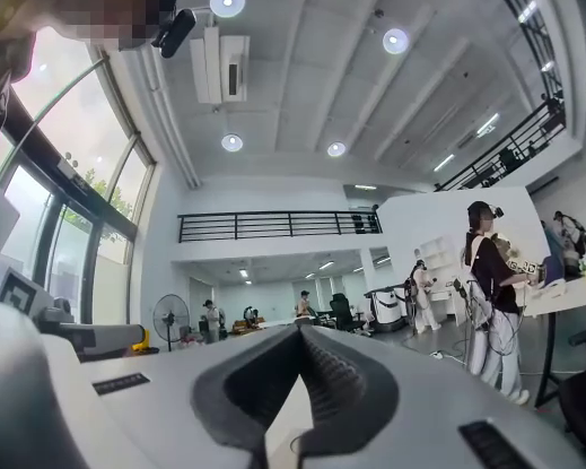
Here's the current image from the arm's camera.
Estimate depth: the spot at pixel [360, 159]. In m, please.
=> 6.07
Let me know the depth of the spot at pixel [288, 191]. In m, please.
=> 5.15
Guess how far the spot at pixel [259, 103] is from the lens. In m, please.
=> 3.89
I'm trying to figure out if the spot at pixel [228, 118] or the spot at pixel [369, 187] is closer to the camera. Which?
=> spot at pixel [228, 118]
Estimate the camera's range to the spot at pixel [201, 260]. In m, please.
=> 3.89
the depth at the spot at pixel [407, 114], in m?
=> 4.03
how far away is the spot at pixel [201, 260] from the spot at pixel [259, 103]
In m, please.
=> 4.27
